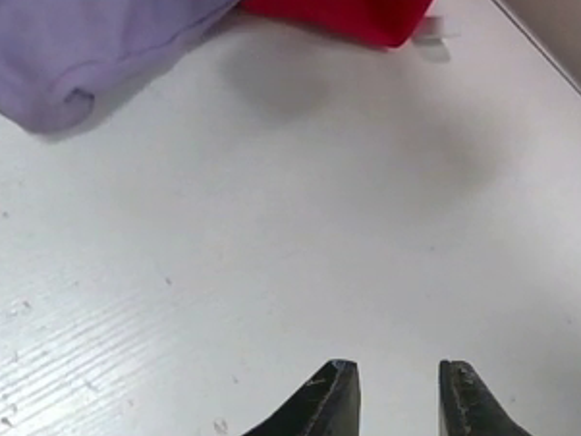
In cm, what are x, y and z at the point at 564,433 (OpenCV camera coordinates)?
(16.7, 13.1, 43.4)

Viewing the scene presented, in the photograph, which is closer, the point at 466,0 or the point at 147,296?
the point at 147,296

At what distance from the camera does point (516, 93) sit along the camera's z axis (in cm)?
62.5

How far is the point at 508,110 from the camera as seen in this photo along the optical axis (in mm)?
606

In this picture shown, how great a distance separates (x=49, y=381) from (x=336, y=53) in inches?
12.54

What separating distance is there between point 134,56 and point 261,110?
0.082m

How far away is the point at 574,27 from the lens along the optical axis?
714 mm

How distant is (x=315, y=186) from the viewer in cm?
48.3

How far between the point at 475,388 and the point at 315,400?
2.6 centimetres

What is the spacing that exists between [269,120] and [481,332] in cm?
19.1

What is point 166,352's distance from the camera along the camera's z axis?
38.3 centimetres

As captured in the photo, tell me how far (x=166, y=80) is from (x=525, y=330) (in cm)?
27.5

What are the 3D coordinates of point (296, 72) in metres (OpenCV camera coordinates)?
(0.006, -0.099, 0.538)

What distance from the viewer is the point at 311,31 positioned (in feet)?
1.868

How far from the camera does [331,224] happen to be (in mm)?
469

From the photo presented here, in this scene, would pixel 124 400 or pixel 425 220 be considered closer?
pixel 124 400

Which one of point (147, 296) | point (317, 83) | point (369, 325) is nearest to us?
point (147, 296)

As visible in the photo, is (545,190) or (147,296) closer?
(147,296)

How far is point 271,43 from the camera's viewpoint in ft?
1.791

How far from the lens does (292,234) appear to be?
0.454 metres

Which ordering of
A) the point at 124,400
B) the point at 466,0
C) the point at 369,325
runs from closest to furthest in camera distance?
the point at 124,400, the point at 369,325, the point at 466,0

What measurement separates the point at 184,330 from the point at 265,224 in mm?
88

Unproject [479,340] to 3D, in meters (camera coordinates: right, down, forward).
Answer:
(0.117, 0.076, 0.454)
